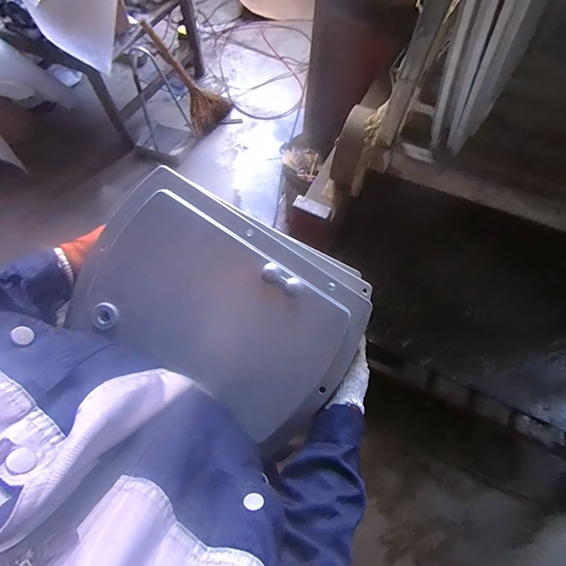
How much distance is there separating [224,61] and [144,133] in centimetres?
76.8

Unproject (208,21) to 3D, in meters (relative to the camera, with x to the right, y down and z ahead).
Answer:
(-0.492, -1.718, 2.177)

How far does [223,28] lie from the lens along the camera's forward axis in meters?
2.214

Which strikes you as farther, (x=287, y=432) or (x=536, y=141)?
(x=536, y=141)

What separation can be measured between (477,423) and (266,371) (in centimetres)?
106.4

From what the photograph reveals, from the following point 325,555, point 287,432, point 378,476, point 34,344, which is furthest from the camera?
point 378,476

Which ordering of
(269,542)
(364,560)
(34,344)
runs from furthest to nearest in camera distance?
(364,560), (34,344), (269,542)

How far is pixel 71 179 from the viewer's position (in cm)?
172.2

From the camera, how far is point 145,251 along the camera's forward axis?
17.40 inches

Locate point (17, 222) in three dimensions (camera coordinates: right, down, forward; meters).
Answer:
(-1.436, -0.326, 1.791)

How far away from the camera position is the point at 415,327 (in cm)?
123.2

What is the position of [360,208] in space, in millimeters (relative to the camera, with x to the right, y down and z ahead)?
(326, -312, 1391)

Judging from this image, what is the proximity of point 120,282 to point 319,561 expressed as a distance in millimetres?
391

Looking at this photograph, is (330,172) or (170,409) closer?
(170,409)

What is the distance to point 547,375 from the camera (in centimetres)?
116.9

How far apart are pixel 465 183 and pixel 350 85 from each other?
2.969ft

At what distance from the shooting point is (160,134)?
1840 millimetres

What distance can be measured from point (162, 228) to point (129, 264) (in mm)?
66

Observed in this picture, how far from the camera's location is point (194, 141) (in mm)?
1866

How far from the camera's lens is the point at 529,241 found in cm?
123.9

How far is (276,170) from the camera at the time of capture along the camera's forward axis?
1.799 m

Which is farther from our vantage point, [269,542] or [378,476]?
[378,476]

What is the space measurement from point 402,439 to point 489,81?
3.891 feet
